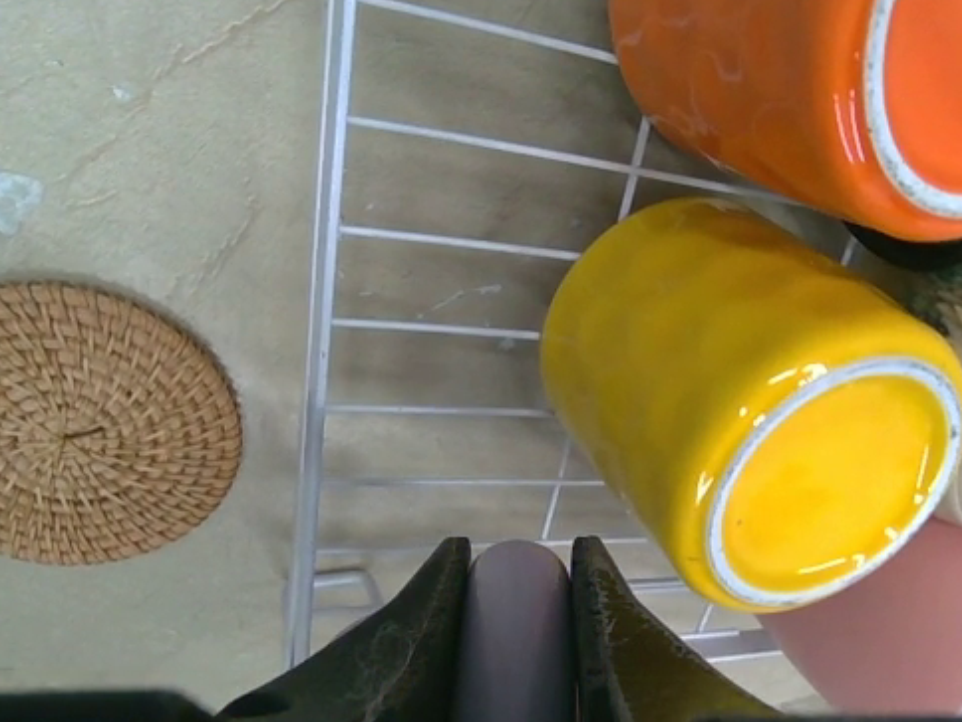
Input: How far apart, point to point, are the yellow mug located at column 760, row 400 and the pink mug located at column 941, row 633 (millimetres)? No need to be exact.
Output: 119 millimeters.
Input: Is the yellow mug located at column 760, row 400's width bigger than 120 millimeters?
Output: Nope.
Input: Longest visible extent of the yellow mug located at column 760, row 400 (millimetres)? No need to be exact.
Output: 113 millimeters.
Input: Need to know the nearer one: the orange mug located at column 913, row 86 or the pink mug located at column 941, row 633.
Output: The orange mug.
